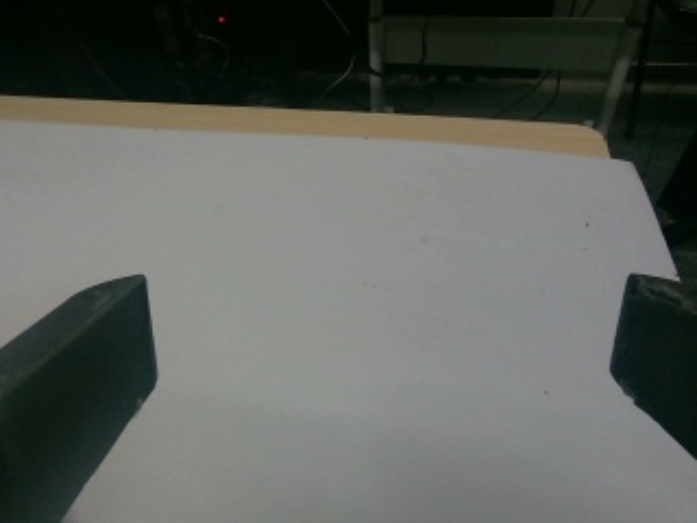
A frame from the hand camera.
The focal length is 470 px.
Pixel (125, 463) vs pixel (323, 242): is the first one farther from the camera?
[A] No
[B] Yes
[A] No

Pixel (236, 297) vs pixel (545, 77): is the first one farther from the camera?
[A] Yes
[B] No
[B] No

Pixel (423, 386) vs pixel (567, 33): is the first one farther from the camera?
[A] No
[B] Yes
[A] No

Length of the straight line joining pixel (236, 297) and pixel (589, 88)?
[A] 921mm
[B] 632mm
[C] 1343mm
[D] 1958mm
[D] 1958mm

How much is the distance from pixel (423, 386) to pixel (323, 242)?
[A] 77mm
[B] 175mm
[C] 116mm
[C] 116mm

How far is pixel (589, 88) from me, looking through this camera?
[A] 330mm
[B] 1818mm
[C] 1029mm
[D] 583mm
[B] 1818mm

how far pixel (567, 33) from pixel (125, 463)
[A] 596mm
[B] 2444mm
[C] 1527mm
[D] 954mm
[C] 1527mm

